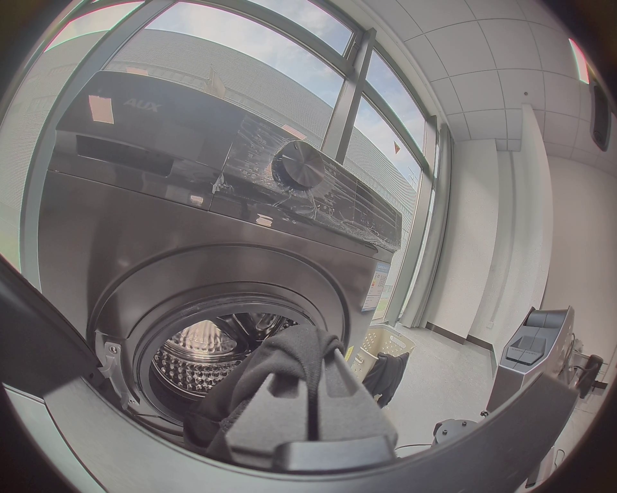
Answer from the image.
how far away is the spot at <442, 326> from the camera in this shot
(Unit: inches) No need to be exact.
65 inches
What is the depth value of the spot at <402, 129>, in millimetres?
1317 millimetres
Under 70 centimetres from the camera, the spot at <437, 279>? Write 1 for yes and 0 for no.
0
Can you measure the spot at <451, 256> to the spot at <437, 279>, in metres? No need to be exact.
0.35 metres
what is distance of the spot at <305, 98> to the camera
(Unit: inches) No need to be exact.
34 inches
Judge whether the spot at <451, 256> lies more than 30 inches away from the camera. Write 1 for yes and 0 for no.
1
